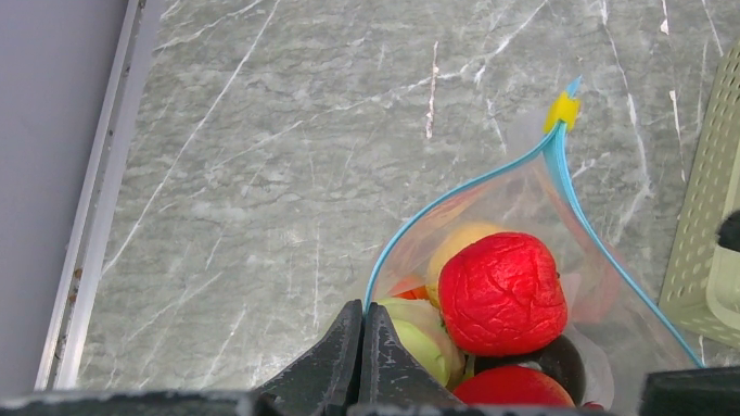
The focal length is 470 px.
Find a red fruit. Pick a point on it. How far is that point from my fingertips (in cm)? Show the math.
Where the fingertips would meet: pixel (369, 313), depth ≈ 14.9 cm
Red fruit: pixel (499, 288), depth ≈ 22.2 cm
Ahead = object depth − fingertip depth = 22.2 − 14.9 = 7.3 cm
Right of the fingertips ≈ 5.9 cm
Down from the fingertips ≈ -0.3 cm
Straight-line distance = √(ahead² + right² + down²) = √(7.3² + 5.9² + (-0.3)²) = 9.4 cm
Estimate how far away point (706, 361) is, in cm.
36.7
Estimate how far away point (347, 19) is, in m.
0.461
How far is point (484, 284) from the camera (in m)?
0.225
